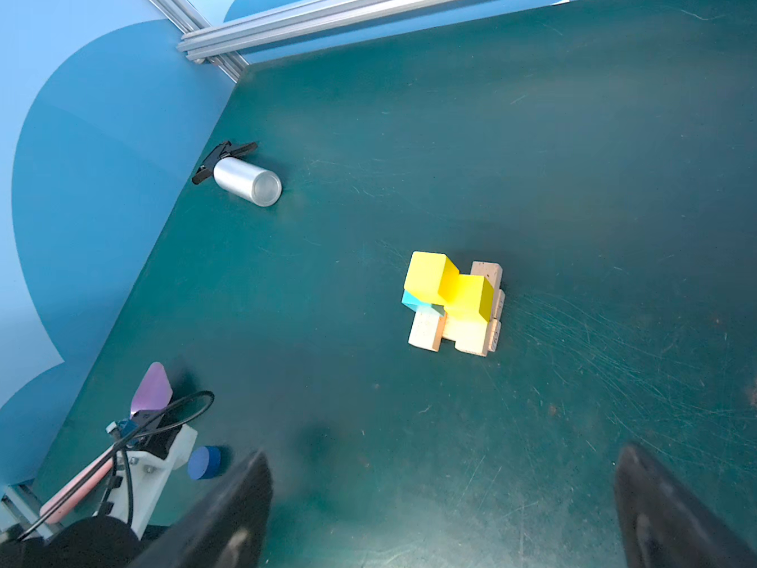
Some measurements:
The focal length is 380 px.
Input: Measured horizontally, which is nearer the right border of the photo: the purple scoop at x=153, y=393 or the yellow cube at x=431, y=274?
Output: The yellow cube.
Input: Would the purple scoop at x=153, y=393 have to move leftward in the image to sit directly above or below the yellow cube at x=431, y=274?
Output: No.
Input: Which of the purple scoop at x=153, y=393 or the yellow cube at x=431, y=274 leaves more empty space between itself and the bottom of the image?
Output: The yellow cube.
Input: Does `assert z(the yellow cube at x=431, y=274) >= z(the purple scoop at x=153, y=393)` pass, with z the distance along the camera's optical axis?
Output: No.
